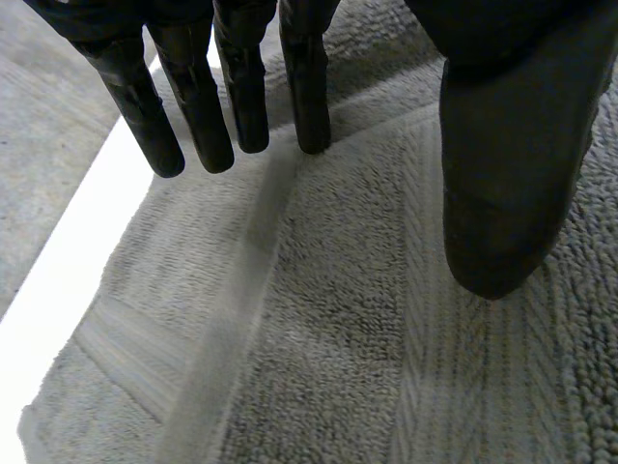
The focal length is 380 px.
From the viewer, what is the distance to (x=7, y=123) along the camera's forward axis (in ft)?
1.427

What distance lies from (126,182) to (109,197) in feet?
0.100

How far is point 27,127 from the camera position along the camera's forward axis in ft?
1.471

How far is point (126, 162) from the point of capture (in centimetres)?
42.2

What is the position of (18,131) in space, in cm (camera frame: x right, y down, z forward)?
(-34.3, -12.2, 44.3)

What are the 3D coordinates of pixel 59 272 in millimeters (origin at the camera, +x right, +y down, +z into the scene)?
(-266, 39, 399)

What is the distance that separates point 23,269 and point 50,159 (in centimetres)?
13.8

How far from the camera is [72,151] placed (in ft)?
1.587

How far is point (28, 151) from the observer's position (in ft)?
1.478

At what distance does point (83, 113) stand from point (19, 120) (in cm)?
7.1

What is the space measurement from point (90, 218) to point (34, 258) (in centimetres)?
11.6

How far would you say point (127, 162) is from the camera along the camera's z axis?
42.2cm

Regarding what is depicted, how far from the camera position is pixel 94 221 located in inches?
15.89

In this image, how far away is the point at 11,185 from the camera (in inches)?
17.33

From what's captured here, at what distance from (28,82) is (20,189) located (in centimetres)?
12.8

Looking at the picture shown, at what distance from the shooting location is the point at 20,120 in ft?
1.455

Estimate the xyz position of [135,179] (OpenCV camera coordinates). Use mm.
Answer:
(-178, -57, 386)
